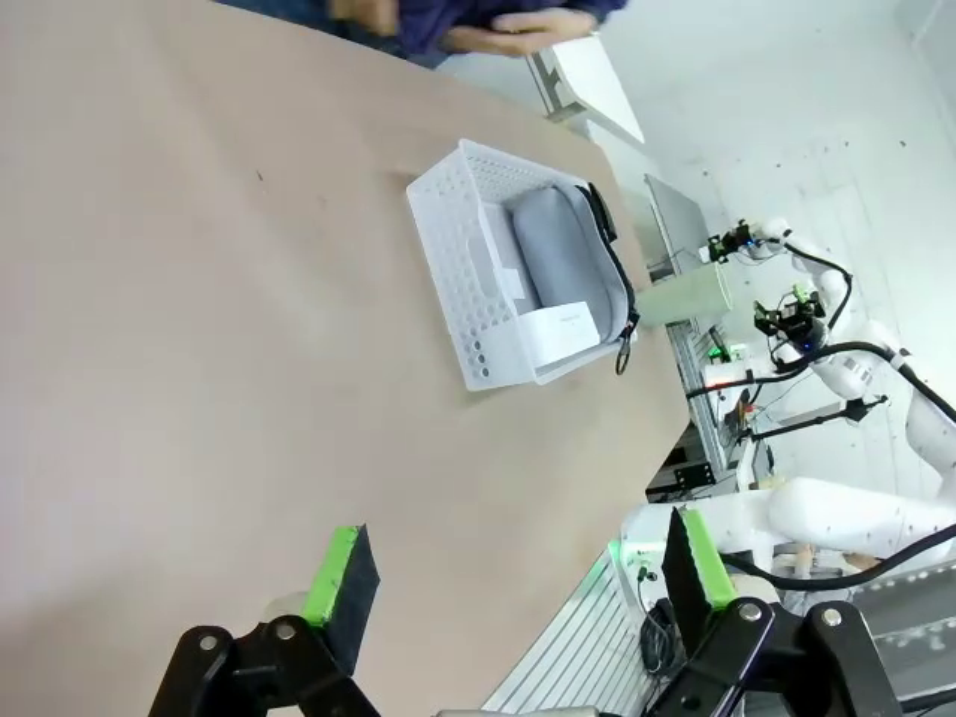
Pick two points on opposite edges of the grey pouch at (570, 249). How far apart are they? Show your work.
True size ≈ 18.2 cm
Opposite edges: (549, 188), (604, 343)
Size in the image = √((604 - 549)² + (343 - 188)²) = 164 px
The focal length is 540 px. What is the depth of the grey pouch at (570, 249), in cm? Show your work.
Distance from the camera = focal length × true size / size in the image = 540 × 18.2 / 164 = 59.9 cm
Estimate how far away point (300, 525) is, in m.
0.301
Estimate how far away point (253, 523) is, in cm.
27.6
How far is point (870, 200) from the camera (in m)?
2.093
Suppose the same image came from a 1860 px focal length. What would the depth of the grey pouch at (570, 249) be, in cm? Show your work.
Distance from the camera = focal length × true size / size in the image = 1860 × 18.2 / 164 = 206.4 cm
